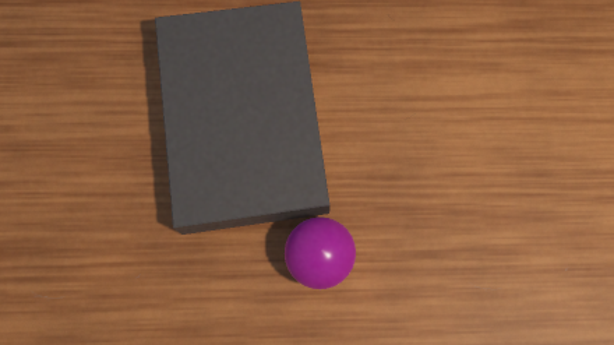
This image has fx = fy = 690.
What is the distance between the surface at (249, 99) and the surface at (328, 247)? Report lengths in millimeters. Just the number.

106

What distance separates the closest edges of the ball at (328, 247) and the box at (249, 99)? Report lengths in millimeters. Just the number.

5

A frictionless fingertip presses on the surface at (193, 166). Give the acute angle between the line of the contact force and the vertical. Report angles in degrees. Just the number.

0

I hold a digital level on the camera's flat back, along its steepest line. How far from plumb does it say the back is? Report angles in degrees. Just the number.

76

